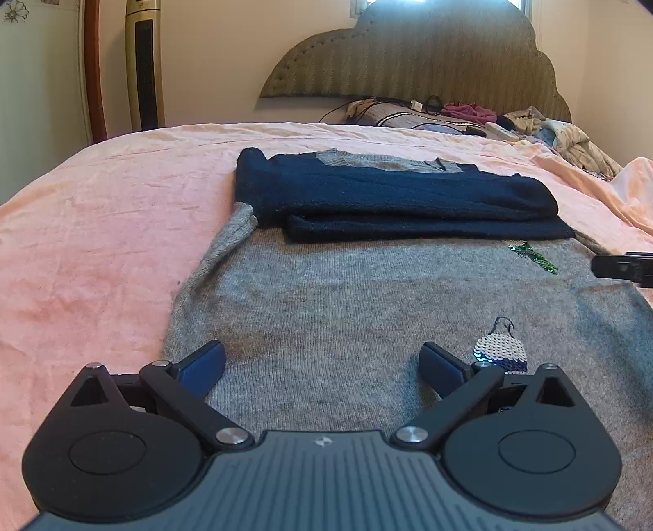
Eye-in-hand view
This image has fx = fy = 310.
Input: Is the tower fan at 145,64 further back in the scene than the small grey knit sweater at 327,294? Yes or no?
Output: yes
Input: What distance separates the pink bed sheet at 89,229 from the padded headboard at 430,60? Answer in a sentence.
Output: It's about 57.3 in.
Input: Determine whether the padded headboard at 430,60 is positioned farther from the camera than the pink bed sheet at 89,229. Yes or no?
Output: yes
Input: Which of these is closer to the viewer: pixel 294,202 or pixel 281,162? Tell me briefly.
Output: Looks like pixel 294,202.
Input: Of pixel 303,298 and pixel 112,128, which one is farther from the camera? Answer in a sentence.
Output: It's pixel 112,128.
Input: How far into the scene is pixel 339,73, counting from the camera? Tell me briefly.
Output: Maybe 43.3 in.
